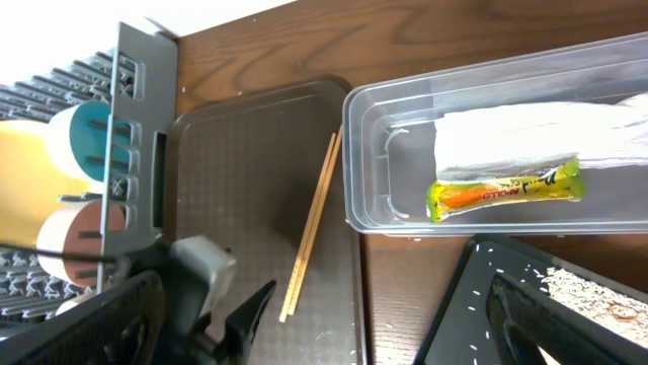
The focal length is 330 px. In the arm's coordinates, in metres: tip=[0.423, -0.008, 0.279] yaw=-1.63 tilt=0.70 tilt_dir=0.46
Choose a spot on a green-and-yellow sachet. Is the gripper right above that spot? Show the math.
Green-and-yellow sachet: pixel (506, 190)
Going straight down, the gripper lands at: (424, 255)
Offset right in the image ≈ 0.079 m
Offset up in the image ≈ 0.063 m
Image right, in the arm's axes = (cos(yaw), sin(yaw)) = (cos(-1.63), sin(-1.63)) = (-0.059, -0.998)
Image up, in the arm's axes = (-sin(yaw), cos(yaw)) = (0.998, -0.059)
Move = offset right × image right + offset up × image up = 0.079 × (-0.059, -0.998) + 0.063 × (0.998, -0.059) = (0.058, -0.083) m
Goal = tip + move = (0.423, -0.008) + (0.058, -0.083) = (0.481, -0.091) m
Length of the move = √(0.058² + (-0.083)²) = 0.101 m
Lined up (within 0.02 m)? 0.101 ≥ 0.02, so no
